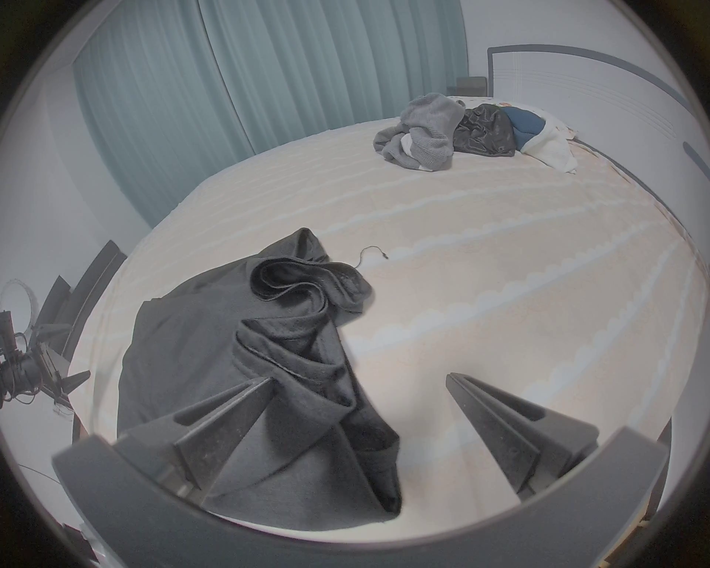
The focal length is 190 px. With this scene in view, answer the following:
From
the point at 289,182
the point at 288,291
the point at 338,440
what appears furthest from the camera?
the point at 289,182

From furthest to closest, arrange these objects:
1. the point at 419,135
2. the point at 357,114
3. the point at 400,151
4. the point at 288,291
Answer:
the point at 357,114 > the point at 400,151 > the point at 419,135 > the point at 288,291

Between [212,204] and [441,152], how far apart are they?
58.8cm

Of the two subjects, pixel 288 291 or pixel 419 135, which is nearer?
pixel 288 291

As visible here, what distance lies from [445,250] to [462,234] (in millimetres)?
32

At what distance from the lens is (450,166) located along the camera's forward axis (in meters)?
0.29

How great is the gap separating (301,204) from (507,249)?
28.5cm

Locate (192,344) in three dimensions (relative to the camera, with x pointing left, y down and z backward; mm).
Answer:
(150, 56, -140)

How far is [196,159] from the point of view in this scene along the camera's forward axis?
3.551ft

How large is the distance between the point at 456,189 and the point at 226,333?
317 mm

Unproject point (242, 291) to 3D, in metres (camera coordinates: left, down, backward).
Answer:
(0.106, 0.007, -0.166)

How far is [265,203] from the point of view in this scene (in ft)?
1.08

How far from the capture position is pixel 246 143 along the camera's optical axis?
3.585 feet

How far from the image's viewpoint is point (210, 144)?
1.03 meters

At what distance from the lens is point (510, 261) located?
146mm

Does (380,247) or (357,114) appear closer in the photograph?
(380,247)

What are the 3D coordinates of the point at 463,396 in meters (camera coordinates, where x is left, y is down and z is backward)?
(-0.049, 0.050, -0.071)

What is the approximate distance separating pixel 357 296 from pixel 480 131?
0.45 m

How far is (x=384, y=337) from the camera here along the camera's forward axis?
0.13 metres

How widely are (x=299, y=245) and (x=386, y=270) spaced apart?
0.10m

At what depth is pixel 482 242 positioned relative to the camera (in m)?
0.17

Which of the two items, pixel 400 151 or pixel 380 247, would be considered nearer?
pixel 380 247

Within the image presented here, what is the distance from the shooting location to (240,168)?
756 mm
